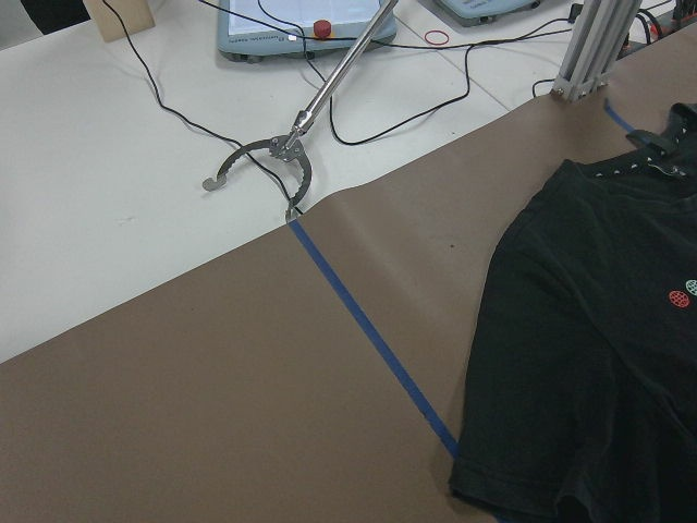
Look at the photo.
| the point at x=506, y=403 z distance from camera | 41.7 cm |
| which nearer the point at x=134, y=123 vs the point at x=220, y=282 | the point at x=220, y=282 |
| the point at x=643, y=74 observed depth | 64.3 cm |
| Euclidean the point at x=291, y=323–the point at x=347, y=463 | 13.4 cm |
